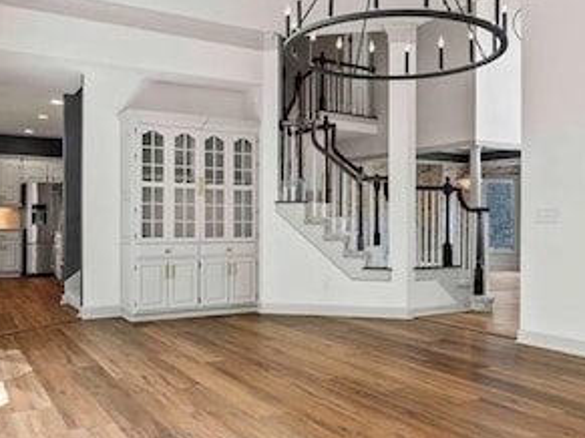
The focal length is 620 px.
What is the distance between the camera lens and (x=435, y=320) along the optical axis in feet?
21.8

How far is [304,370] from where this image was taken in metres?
4.51

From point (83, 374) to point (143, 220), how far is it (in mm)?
2647

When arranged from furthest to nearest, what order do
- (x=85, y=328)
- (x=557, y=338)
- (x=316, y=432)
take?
(x=85, y=328) → (x=557, y=338) → (x=316, y=432)

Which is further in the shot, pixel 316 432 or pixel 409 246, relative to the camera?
pixel 409 246

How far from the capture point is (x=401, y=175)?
22.6 ft

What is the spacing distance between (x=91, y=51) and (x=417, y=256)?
4152 mm

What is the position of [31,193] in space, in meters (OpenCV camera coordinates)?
(-5.05, -0.50, 12.30)

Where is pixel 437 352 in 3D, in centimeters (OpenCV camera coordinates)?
(120, 110, 508)

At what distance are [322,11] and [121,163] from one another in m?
2.80

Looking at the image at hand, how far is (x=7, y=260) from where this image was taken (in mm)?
12151

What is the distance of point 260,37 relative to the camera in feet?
23.6

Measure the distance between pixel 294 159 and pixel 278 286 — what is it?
1546 millimetres

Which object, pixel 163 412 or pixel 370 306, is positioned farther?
pixel 370 306

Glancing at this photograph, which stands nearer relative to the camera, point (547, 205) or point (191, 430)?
point (191, 430)

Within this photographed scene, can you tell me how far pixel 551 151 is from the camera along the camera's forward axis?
513 cm

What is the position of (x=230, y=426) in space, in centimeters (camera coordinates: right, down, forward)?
(-32, 110, 331)

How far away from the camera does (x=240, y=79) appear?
711cm

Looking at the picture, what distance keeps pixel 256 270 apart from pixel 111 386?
11.3ft

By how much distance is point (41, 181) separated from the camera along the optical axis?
40.9 feet

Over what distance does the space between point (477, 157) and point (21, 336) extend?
6.73m

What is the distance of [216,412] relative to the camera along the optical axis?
11.6ft

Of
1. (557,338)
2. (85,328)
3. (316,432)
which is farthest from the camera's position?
(85,328)
